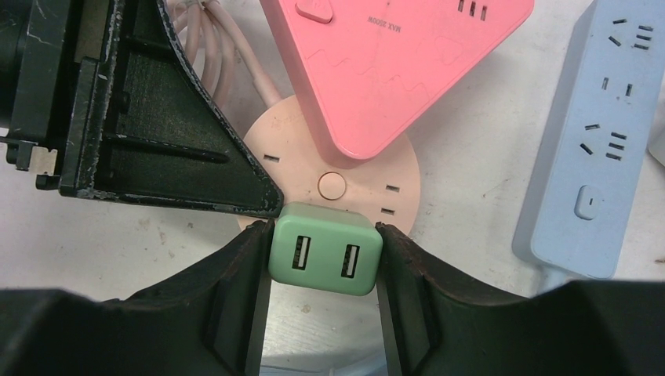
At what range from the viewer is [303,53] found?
0.15 metres

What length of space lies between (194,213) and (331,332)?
11.8 centimetres

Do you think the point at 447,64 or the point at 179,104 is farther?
the point at 447,64

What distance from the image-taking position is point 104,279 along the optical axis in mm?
225

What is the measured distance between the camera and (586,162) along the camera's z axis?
0.18m

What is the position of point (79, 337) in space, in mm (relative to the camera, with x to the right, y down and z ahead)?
(-27, 16, 37)

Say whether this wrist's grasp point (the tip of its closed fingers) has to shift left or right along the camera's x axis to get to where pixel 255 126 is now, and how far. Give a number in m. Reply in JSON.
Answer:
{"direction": "left", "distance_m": 0.034}

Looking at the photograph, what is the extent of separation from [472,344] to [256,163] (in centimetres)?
12.3

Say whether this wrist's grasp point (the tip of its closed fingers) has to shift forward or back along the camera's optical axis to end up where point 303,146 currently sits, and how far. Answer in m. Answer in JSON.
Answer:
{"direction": "forward", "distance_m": 0.025}

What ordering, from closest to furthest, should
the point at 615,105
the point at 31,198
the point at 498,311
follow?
the point at 498,311
the point at 615,105
the point at 31,198

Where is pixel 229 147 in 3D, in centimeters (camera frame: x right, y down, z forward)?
(-4.5, -1.8, 15.1)

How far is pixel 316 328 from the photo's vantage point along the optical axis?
0.21 meters

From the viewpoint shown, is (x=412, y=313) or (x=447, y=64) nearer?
(x=412, y=313)

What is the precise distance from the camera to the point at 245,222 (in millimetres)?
176

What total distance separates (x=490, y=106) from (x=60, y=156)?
0.23 meters

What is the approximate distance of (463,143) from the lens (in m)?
0.22

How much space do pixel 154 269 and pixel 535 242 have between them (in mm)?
231

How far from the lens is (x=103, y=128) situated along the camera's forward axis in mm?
120

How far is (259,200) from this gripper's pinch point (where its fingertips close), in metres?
0.03

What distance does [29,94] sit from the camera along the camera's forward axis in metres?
0.11

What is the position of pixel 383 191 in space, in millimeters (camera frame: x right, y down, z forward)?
(28, 2, 177)

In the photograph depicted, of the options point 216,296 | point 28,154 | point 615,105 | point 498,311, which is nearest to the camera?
point 498,311

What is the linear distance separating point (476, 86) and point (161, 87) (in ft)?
0.63

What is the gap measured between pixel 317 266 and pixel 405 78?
0.10 meters

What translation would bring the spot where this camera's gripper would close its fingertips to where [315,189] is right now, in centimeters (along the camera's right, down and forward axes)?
(-0.4, -1.7, 2.4)

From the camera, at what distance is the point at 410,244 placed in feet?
0.37
